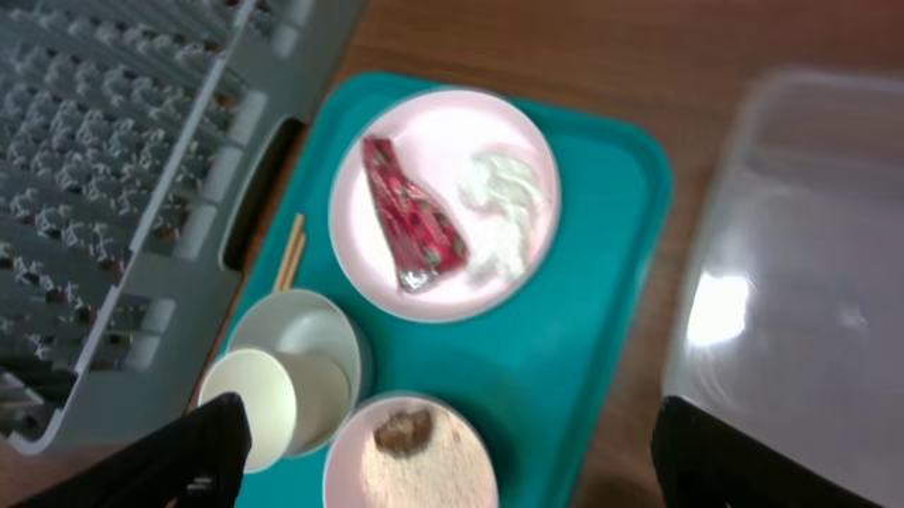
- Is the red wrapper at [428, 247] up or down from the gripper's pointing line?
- down
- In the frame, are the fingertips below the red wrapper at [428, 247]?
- yes
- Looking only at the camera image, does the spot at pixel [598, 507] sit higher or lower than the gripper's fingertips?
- lower
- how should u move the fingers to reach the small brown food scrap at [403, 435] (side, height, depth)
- 3.3 cm left, then 18.0 cm down, then 16.8 cm forward
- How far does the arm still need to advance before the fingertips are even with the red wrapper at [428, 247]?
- 24.2 cm
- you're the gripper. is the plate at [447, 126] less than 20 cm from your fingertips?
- no
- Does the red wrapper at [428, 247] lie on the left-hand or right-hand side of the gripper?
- left
